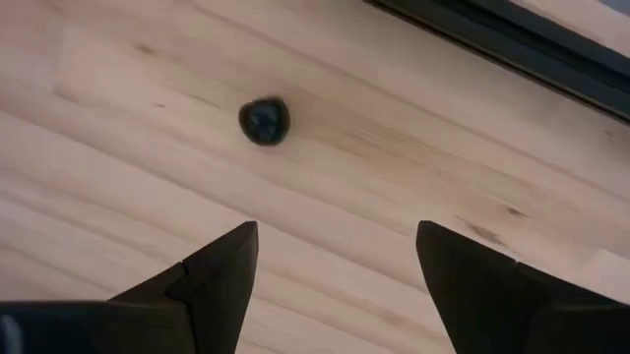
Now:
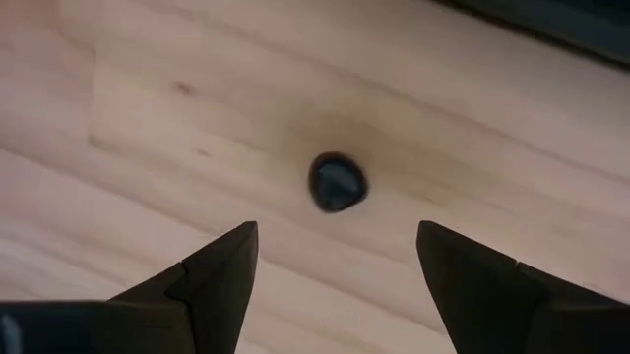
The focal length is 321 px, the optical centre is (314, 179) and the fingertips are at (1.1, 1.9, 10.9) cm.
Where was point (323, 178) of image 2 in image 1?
[252, 117]
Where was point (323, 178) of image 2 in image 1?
[252, 117]
